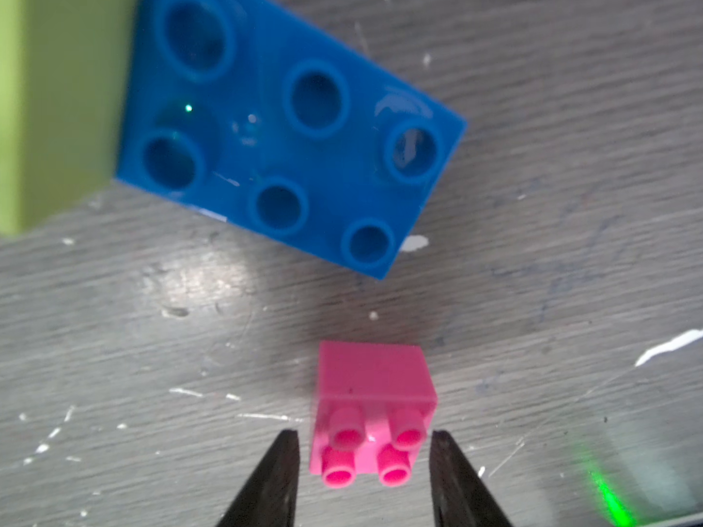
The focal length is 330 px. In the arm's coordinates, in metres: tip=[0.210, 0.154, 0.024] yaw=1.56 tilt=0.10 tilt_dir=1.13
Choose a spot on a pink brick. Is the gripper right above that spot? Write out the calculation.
Pink brick: pixel (371, 399)
Spot straight below the gripper: (374, 446)
Error right in the picture ≈ 0.000 m
Error up in the picture ≈ 0.021 m
Picture right, in the arm's axes = (cos(yaw), sin(yaw)) = (cos(1.56), sin(1.56)) = (0.011, 1.000)
Picture up, in the arm's axes = (-sin(yaw), cos(yaw)) = (-1.000, 0.011)
Move = error right * picture right + error up * picture up = 0.000 * (0.011, 1.000) + 0.021 * (-1.000, 0.011) = (-0.021, 0.000) m
New position = tip + move = (0.210, 0.154) + (-0.021, 0.000) = (0.189, 0.154) m
Length of the move = sqrt((-0.021)^2 + 0.000^2) = 0.021 m
Lined up (within 0.02 m)? 0.021 >= 0.02, so no
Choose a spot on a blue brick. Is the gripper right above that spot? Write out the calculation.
Blue brick: pixel (287, 137)
Spot straight below the gripper: (374, 446)
Error right in the picture ≈ -0.014 m
Error up in the picture ≈ 0.081 m
Picture right, in the arm's axes = (cos(yaw), sin(yaw)) = (cos(1.56), sin(1.56)) = (0.011, 1.000)
Picture up, in the arm's axes = (-sin(yaw), cos(yaw)) = (-1.000, 0.011)
Move = error right * picture right + error up * picture up = -0.014 * (0.011, 1.000) + 0.081 * (-1.000, 0.011) = (-0.081, -0.013) m
New position = tip + move = (0.210, 0.154) + (-0.081, -0.013) = (0.129, 0.141) m
Length of the move = sqrt((-0.081)^2 + (-0.013)^2) = 0.082 m
Lined up (within 0.02 m)? 0.082 >= 0.02, so no
